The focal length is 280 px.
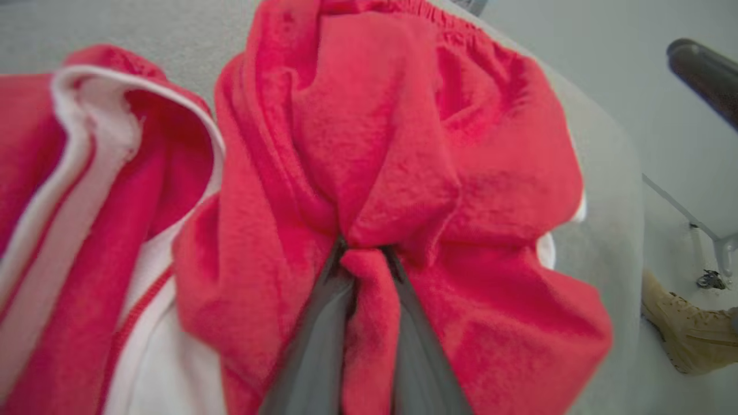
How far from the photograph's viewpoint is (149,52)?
14.6cm

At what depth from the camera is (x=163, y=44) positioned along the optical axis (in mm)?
153

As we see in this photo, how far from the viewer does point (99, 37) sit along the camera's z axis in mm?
139
